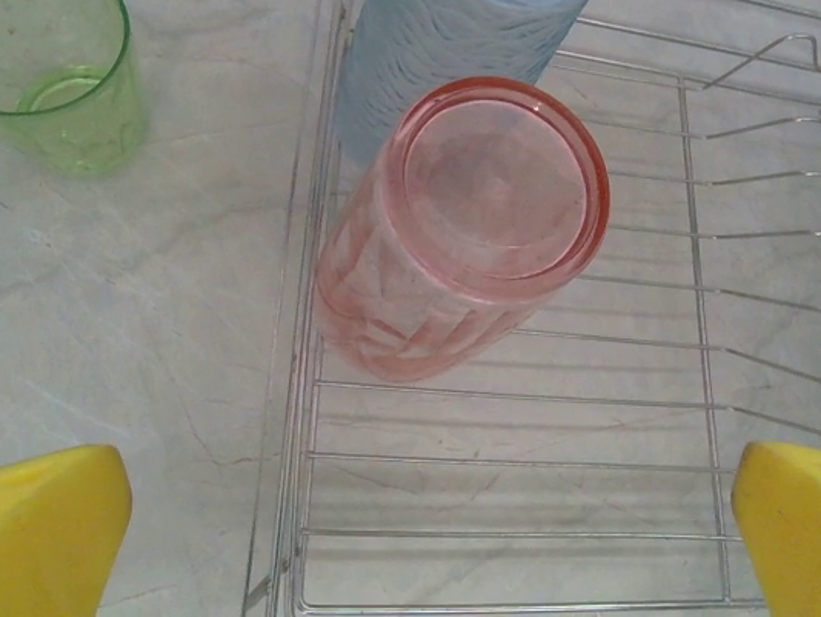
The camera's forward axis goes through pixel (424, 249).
How would the fingertips need to move, in inches along the camera axes x right, y down, z forward, to reach the green cup? Give x, y, z.
Answer:
(-7.3, -4.9, 7.7)
